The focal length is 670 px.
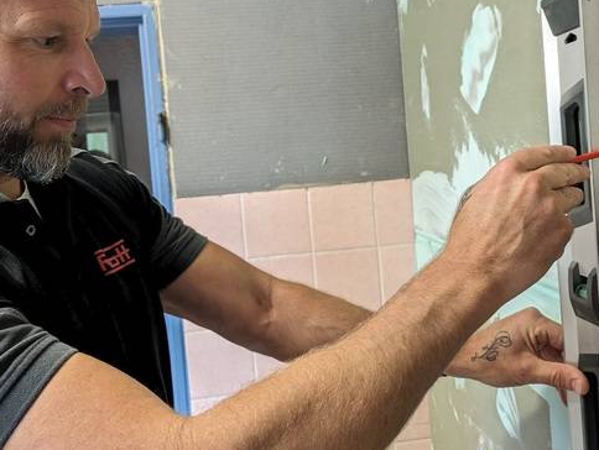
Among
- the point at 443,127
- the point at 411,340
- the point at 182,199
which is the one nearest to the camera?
the point at 411,340

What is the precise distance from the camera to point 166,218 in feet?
4.13

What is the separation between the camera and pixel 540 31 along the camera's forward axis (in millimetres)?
985

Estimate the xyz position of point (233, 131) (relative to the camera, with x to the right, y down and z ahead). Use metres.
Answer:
(-0.19, -0.27, 1.94)

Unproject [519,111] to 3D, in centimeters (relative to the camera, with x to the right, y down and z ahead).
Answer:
(36, -19, 109)

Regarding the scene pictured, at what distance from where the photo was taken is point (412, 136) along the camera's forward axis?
75.1 inches

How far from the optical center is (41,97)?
91 centimetres

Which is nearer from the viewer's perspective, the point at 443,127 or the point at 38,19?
the point at 38,19

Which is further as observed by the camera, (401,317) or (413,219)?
(413,219)

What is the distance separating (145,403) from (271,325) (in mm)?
565

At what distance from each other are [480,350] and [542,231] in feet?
1.14

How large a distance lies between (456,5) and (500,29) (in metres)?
0.28

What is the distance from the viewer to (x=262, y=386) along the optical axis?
2.18 feet

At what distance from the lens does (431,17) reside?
1.59 meters

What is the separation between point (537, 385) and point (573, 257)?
1.03ft

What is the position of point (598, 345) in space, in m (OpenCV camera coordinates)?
(0.37, 0.15, 0.84)

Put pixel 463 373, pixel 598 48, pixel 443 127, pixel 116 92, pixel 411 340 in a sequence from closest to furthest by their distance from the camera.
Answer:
pixel 411 340 → pixel 598 48 → pixel 463 373 → pixel 443 127 → pixel 116 92

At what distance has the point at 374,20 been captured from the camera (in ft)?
6.37

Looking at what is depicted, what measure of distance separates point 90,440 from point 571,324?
619 millimetres

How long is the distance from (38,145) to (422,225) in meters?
1.21

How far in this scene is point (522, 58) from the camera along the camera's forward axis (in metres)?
1.05

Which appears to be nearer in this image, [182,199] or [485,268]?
[485,268]

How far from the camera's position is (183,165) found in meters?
1.94
